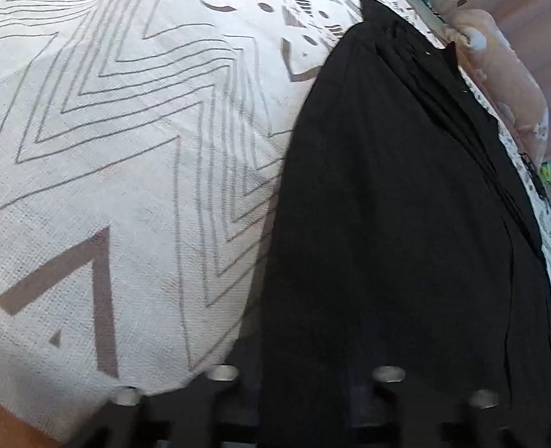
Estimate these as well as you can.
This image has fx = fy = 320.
the peach pillow at (509, 75) camera distance: 76.8 cm
the patterned bedspread at (88, 132) distance to camera: 9.1 cm
distance from camera to the long black garment at (396, 214): 17.1 cm
front-most of the spot at (403, 309), the spot at (251, 388): The spot at (251, 388)
camera-to-spot at (137, 333) distance: 8.0 cm
the spot at (216, 34) depth estimate: 14.8 cm
